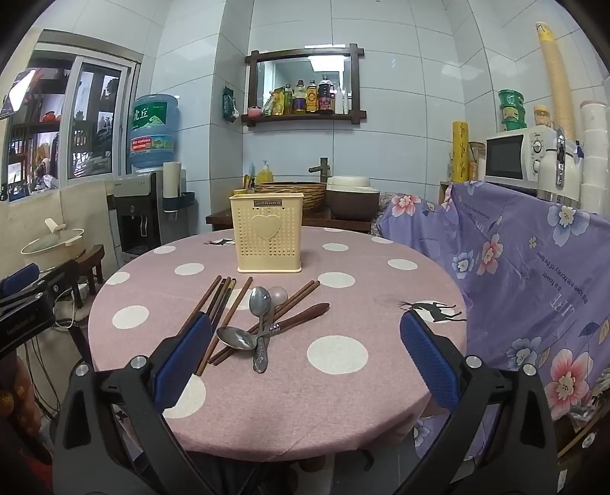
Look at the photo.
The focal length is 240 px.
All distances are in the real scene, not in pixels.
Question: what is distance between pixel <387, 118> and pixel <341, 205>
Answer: 29.7 in

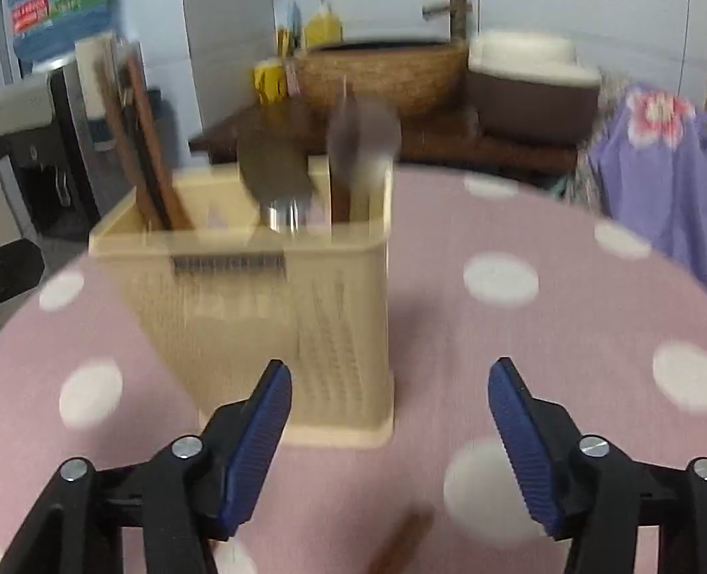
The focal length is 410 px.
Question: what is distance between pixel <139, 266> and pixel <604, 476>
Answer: 7.3 in

